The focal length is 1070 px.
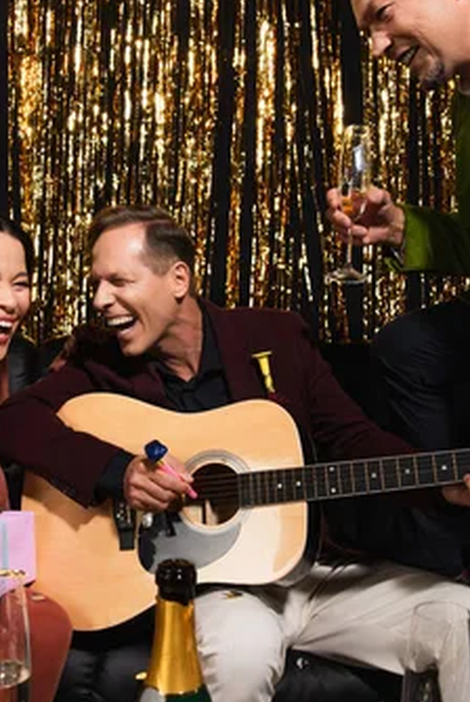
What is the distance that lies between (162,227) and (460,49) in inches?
31.5

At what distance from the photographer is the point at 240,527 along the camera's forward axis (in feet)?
7.55

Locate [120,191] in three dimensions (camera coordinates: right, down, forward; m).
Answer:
(-0.35, -0.48, 3.25)

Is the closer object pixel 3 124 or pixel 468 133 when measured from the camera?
pixel 468 133

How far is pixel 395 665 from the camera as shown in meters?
2.23

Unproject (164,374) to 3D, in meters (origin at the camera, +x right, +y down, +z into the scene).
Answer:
(-0.17, 0.06, 2.56)

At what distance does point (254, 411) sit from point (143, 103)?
1.26 meters

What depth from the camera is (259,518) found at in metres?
2.30

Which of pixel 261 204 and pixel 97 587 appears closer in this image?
pixel 97 587

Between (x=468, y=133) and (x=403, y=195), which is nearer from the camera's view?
(x=468, y=133)

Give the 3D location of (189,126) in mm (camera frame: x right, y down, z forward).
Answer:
(-137, -681, 3257)

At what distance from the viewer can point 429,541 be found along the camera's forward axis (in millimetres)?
2425

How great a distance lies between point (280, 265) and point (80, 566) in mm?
1345

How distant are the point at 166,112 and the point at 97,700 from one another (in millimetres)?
1794

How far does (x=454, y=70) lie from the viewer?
7.38ft

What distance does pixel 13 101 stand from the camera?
10.4 feet

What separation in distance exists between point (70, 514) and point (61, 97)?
1.40m

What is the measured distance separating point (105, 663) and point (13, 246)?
89 centimetres

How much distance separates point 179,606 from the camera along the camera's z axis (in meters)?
1.03

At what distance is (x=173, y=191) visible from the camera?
10.7ft

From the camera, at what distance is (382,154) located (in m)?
3.38
